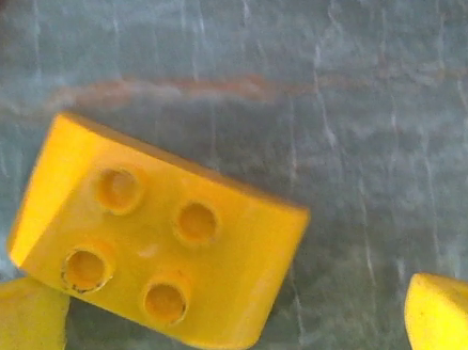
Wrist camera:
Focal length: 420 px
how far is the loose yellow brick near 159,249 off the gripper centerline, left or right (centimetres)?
Compared with the fingertips, the loose yellow brick near 159,249 sits off to the side by 1.5 cm to the left.

